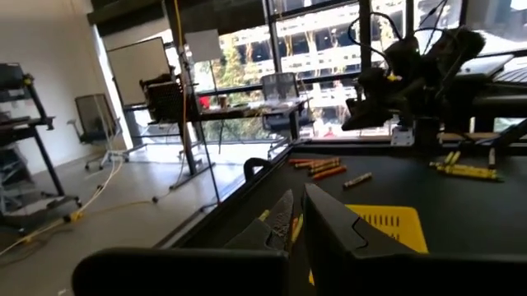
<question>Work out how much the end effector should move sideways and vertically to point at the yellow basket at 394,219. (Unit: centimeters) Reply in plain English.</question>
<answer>Shift it 16 cm to the right and 15 cm down.</answer>
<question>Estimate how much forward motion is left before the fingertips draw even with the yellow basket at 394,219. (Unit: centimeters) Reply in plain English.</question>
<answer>21 cm more.</answer>
